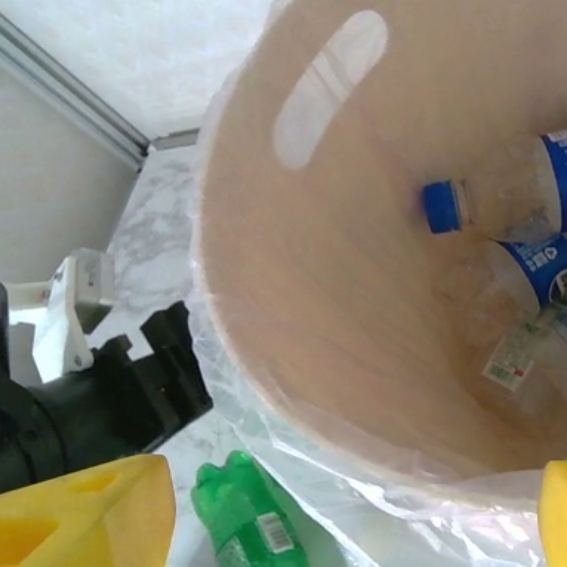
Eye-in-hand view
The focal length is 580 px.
Q: If the photo were rotated 90 degrees counterclockwise, would the blue cap at pixel (440, 203) appear above or below the green bottle at pixel (259, 555)?
A: above
Q: If the picture were mirrored top-to-bottom, would the green bottle at pixel (259, 555) then sit nearer the top edge than the blue cap at pixel (440, 203)?
A: yes
Q: If you average the pixel positions of the green bottle at pixel (259, 555) and the blue cap at pixel (440, 203), is the result to the right or left of the green bottle at pixel (259, 555)?
A: right
